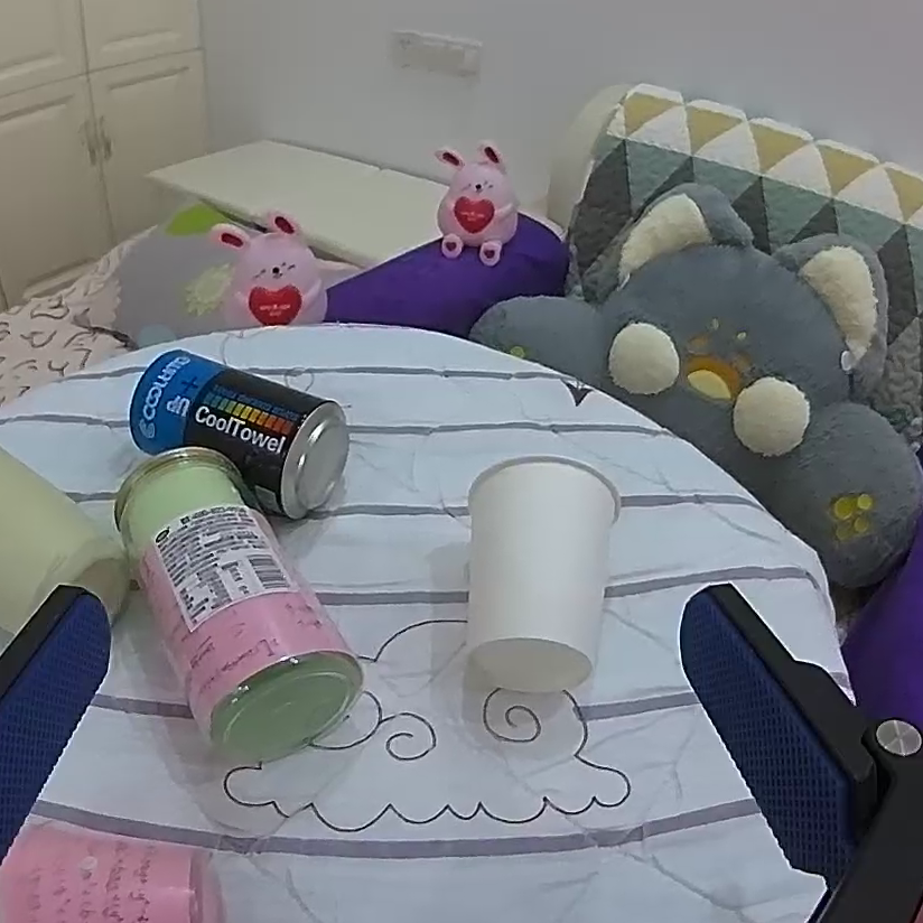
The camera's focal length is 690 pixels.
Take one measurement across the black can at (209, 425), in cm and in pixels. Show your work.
Actual span ≈ 12.4 cm
Edge pixels: (133, 399), (342, 471)
Apparent span = √((342 - 133)² + (471 - 399)²) = 221 px
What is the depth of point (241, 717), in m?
0.23
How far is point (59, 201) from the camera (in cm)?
179.8
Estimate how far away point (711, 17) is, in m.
0.92
